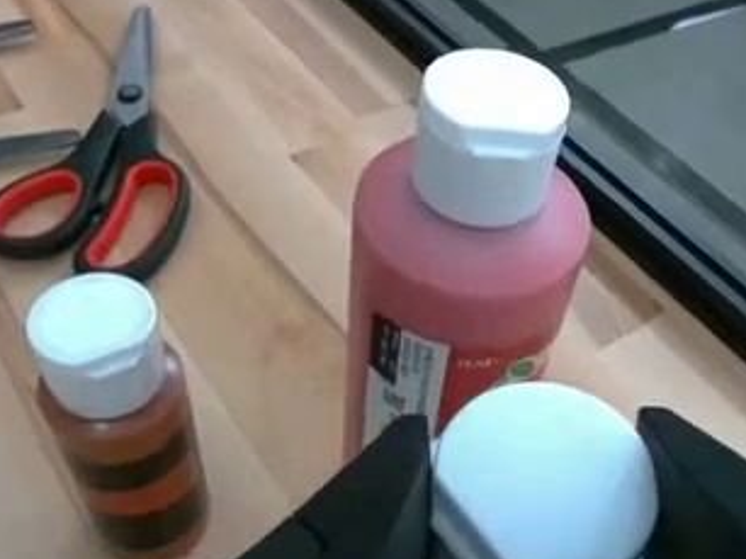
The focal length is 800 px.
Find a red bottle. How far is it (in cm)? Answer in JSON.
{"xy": [467, 283], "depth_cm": 15.1}
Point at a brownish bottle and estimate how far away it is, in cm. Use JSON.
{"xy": [117, 411], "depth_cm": 18.3}
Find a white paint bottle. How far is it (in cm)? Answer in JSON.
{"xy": [540, 501], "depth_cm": 9.9}
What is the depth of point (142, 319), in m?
0.178
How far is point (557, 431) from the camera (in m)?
0.105
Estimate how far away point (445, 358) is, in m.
0.163
